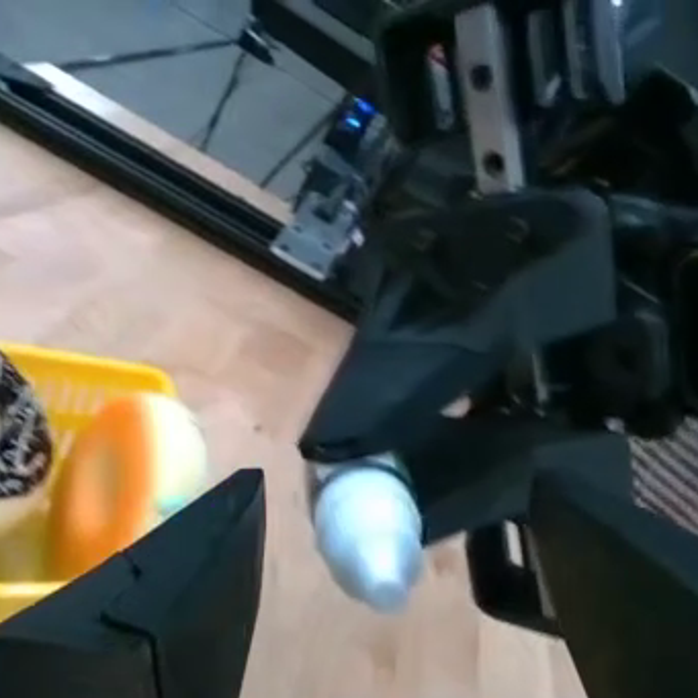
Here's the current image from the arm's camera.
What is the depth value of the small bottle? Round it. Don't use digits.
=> eleven centimetres
